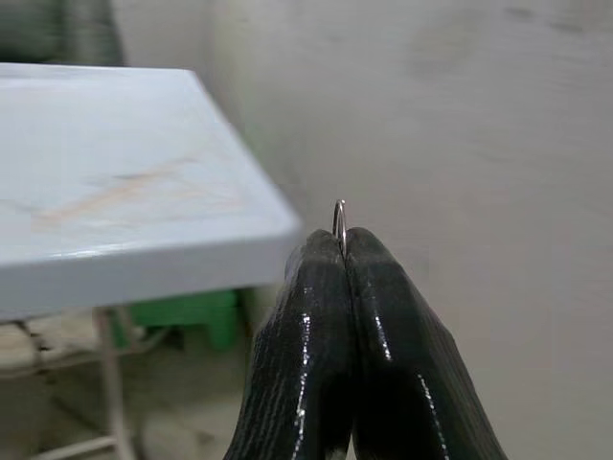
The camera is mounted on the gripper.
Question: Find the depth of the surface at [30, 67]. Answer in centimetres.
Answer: 81 centimetres

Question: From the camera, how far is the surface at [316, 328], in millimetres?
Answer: 60 millimetres

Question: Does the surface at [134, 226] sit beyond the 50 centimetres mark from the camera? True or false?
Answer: false

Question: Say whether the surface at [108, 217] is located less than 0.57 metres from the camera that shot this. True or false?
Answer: true

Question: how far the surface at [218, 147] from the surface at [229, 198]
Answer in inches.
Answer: 6 inches

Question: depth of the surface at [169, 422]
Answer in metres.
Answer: 0.87 metres

